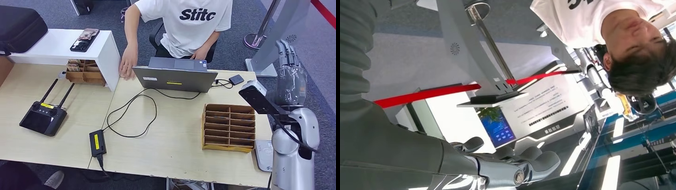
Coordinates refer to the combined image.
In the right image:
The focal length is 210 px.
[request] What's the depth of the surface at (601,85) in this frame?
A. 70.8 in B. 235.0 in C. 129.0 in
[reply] A
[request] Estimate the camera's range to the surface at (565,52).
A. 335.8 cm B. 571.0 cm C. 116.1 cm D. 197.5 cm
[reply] A
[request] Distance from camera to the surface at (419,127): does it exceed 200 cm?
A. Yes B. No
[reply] A
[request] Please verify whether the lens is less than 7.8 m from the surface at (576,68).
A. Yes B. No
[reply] A
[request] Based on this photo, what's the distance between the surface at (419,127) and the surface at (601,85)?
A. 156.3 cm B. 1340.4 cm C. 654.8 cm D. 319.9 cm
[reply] D
